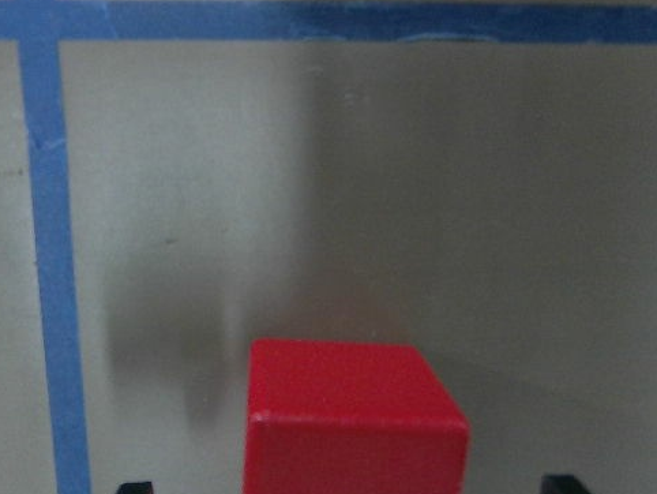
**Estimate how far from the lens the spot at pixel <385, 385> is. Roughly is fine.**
16 centimeters or so.

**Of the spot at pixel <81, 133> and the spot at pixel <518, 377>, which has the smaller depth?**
The spot at pixel <81, 133> is closest.

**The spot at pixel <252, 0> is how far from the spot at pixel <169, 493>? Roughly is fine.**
The distance is about 14 centimeters.

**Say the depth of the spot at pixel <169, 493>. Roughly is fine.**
It's 19 centimeters away.

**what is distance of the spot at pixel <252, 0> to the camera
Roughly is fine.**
I'd estimate 16 centimeters.

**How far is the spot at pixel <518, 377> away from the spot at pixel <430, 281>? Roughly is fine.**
About 4 centimeters, straight-line.

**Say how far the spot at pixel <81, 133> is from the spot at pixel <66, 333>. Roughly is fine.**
Around 6 centimeters.

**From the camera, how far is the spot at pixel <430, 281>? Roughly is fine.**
18 centimeters or so.

